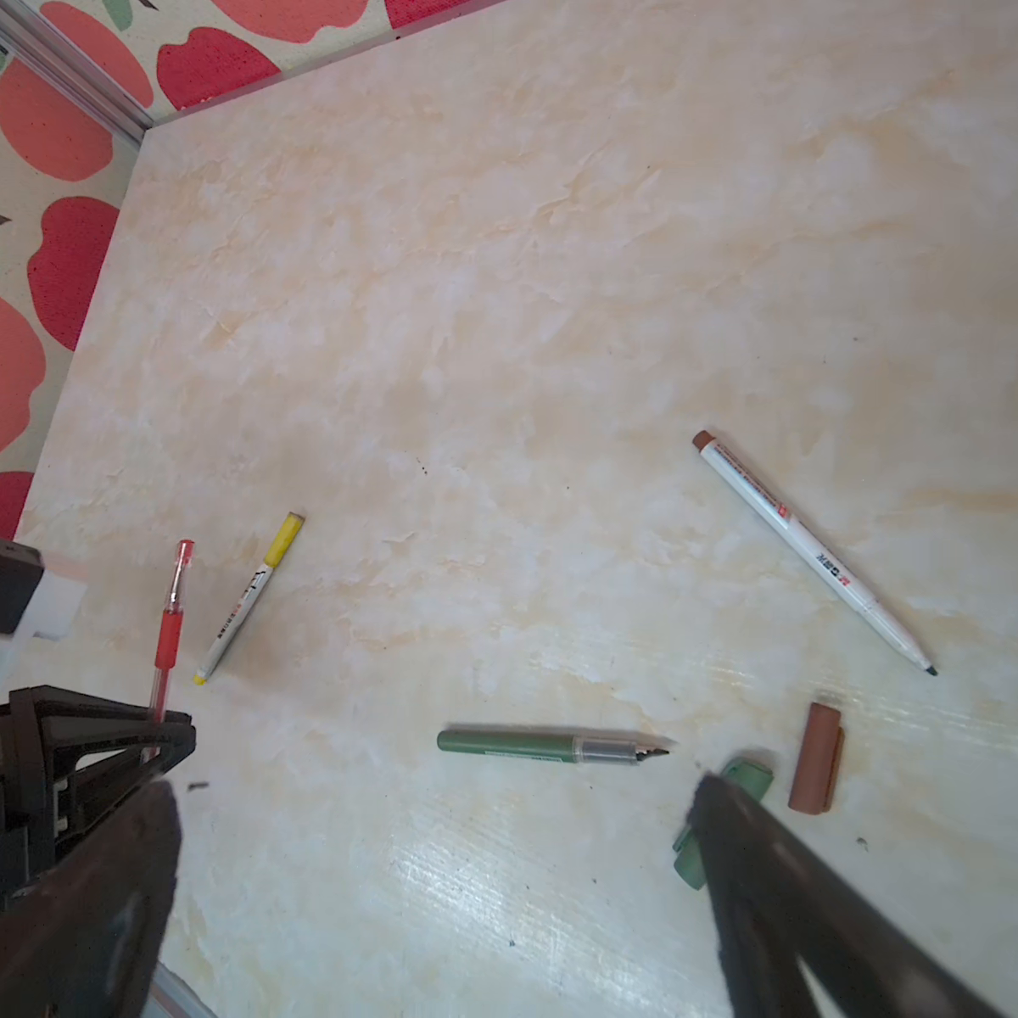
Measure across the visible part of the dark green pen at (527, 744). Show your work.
Real size ≈ 11.8 cm
Endpoints: (437, 738), (659, 755)
Size in pixels = √((659 - 437)² + (755 - 738)²) = 223 px
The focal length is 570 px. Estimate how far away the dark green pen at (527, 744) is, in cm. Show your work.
Distance = focal length × real size / size in pixels = 570 × 11.8 / 223 = 30.2 cm
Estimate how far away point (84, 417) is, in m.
0.62
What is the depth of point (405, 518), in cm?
37.8
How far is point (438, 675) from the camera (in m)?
0.34
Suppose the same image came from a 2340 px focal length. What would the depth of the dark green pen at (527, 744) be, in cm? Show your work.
Distance = focal length × real size / size in pixels = 2340 × 11.8 / 223 = 123.8 cm
